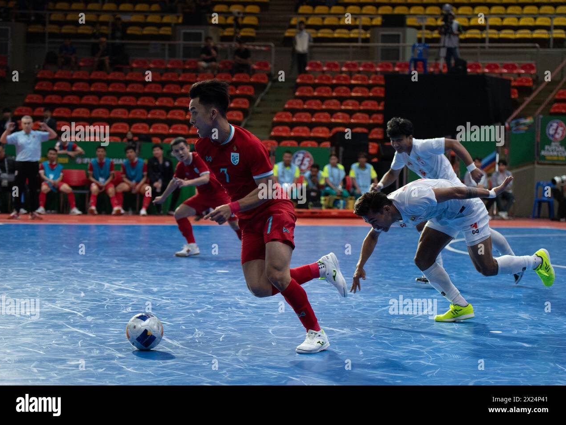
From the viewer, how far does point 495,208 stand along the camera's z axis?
18.3 metres

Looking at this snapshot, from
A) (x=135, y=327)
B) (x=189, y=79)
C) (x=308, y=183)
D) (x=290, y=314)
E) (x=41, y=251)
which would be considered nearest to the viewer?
(x=135, y=327)

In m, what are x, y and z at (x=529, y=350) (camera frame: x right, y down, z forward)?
(1.84, 1.02, 5.02)

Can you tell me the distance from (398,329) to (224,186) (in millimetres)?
1897

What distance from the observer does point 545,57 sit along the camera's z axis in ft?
74.7

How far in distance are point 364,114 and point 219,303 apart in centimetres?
1507

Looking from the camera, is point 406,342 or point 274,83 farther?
point 274,83

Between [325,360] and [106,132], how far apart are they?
15862mm

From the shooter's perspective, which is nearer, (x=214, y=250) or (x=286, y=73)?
(x=214, y=250)

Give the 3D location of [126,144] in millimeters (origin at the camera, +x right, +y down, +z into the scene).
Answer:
(-4037, -1736, 17338)

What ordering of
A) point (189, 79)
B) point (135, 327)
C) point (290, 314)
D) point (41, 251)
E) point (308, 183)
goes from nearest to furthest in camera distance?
point (135, 327) < point (290, 314) < point (41, 251) < point (308, 183) < point (189, 79)

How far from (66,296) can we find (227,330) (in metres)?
2.10

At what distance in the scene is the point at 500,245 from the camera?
7.63m

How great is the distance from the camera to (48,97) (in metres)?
21.9

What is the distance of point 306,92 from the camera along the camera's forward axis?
22157 mm

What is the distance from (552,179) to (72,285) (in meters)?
14.3

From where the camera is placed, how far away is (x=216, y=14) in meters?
24.1

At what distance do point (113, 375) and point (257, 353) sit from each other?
3.51ft

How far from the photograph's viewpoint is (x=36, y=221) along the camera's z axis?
577 inches

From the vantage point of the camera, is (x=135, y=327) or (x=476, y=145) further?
(x=476, y=145)

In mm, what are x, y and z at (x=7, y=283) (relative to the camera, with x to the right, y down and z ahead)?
(-3007, 771, 7355)

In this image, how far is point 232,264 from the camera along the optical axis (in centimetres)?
934

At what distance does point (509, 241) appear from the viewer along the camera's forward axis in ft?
40.6
